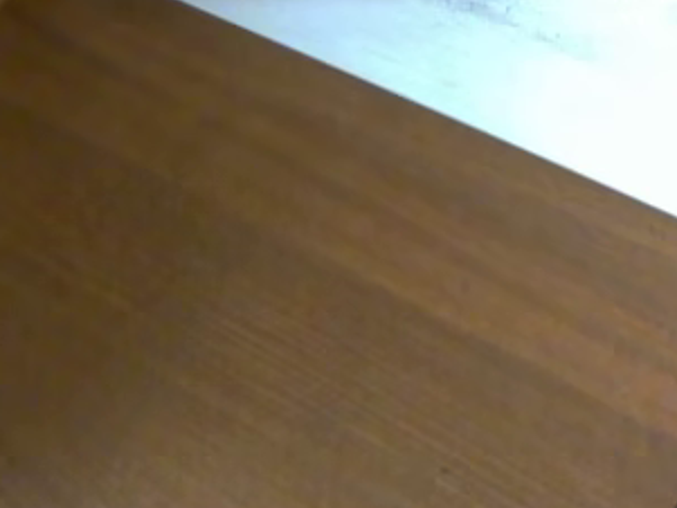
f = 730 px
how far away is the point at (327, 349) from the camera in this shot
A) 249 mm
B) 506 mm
B) 506 mm
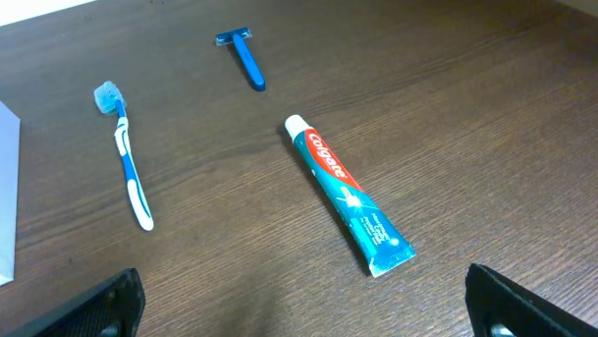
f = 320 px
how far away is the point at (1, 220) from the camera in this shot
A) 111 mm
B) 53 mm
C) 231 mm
C) 231 mm
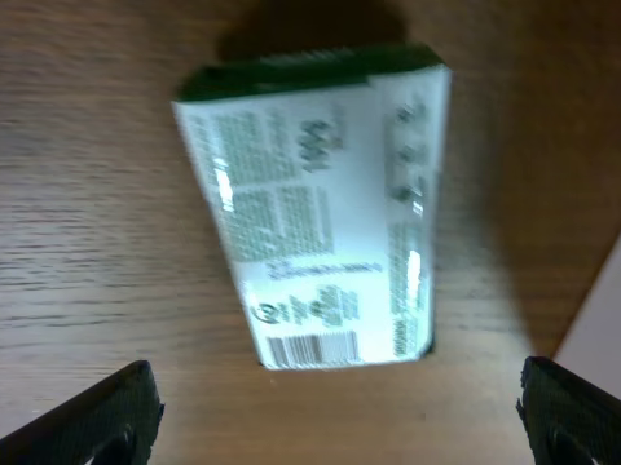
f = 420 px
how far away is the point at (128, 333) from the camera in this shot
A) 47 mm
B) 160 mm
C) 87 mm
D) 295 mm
B) 160 mm
